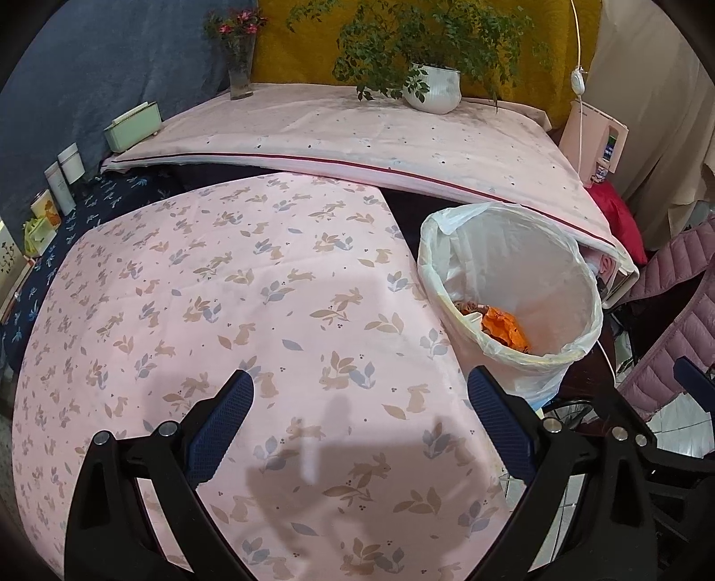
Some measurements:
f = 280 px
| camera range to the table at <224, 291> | 27.1cm. |
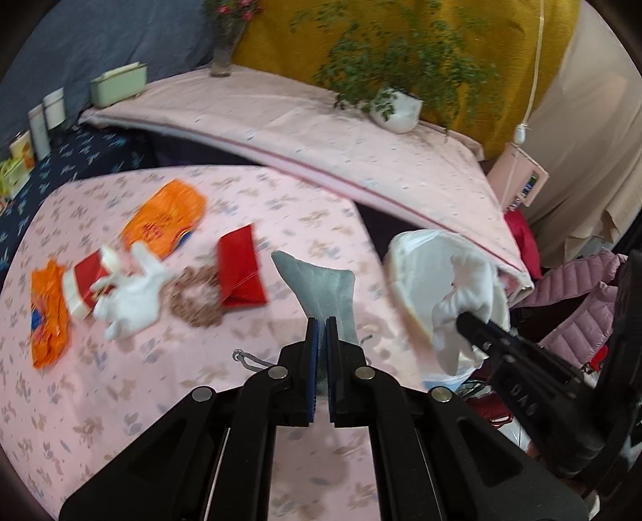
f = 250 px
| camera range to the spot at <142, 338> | 20.4cm. |
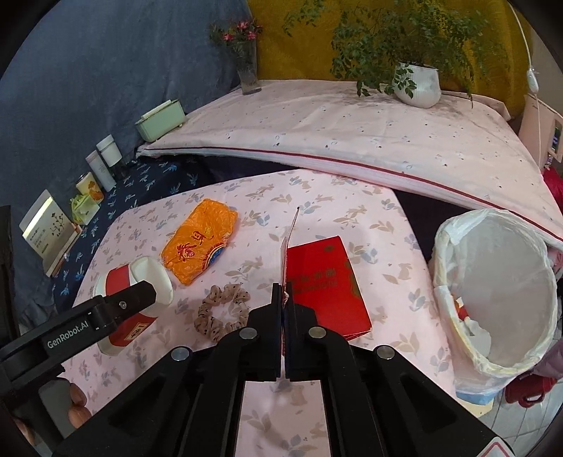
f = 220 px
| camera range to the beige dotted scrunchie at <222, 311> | 24.5cm. |
